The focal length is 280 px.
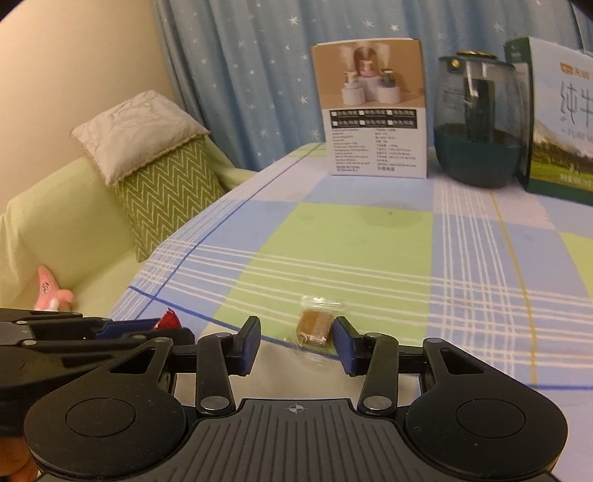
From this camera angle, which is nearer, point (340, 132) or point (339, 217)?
point (339, 217)

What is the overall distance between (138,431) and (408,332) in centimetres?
15.4

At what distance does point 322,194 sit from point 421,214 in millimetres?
121

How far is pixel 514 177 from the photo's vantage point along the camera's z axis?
284mm

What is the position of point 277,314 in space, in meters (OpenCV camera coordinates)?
(-0.013, 0.040, 0.191)

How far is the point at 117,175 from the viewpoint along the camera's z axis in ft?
2.472

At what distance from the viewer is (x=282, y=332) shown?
178 millimetres

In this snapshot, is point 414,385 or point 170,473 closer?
point 170,473

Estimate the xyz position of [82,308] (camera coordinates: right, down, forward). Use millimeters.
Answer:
(-799, 195, 805)

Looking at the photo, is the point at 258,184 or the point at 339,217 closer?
the point at 339,217

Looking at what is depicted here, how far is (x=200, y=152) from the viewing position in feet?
3.148

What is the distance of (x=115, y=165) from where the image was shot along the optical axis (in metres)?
0.743

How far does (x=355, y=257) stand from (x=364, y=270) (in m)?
0.016

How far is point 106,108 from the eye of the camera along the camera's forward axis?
0.893 meters

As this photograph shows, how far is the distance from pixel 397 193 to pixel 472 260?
132 millimetres

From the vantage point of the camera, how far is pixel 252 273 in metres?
0.232

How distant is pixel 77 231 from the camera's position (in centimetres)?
80.9
